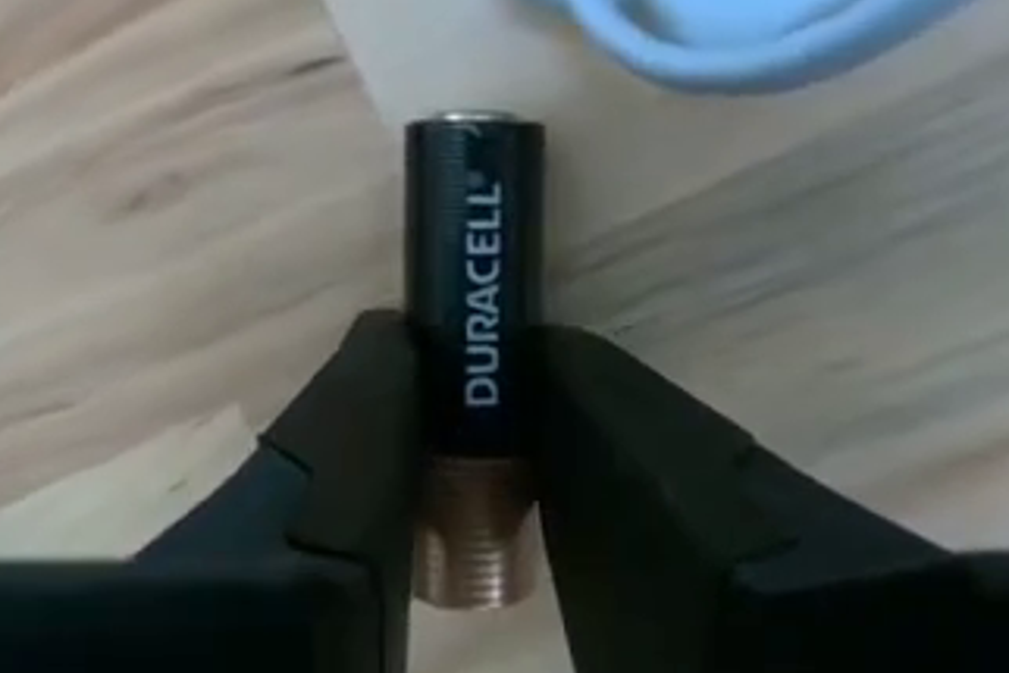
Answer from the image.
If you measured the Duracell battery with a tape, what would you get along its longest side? I'd put the Duracell battery at 4.4 centimetres.
